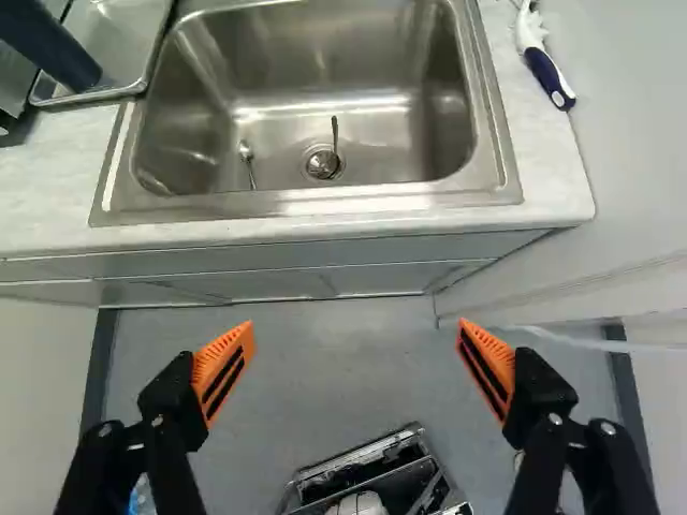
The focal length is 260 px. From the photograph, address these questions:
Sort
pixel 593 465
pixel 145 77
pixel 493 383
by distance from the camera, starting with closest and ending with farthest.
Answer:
pixel 593 465
pixel 493 383
pixel 145 77

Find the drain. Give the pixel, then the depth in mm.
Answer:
(323, 163), 622 mm

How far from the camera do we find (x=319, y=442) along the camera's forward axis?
1015 mm

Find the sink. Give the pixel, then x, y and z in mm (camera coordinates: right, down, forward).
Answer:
(312, 97), at (-97, -416, 627)

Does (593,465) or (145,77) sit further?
(145,77)

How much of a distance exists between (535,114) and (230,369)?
19.36 inches

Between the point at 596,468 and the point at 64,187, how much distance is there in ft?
2.168

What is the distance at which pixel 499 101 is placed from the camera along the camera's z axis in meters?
0.380

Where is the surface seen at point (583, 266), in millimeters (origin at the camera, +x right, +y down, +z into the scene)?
(311, 0, 340)

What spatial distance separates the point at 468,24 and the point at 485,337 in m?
0.544

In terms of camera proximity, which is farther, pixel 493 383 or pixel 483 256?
pixel 483 256

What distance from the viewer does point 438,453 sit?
39.07 inches

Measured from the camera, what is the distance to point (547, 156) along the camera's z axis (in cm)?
35.1

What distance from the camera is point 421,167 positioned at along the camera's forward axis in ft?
1.879

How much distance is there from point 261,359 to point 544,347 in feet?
3.991

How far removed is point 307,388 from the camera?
1.064m

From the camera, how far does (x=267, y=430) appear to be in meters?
1.030

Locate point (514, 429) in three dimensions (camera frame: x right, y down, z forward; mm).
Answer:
(74, 75, 116)

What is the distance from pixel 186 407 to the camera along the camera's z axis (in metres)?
0.111

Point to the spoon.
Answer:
[245, 151]

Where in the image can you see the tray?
(122, 43)
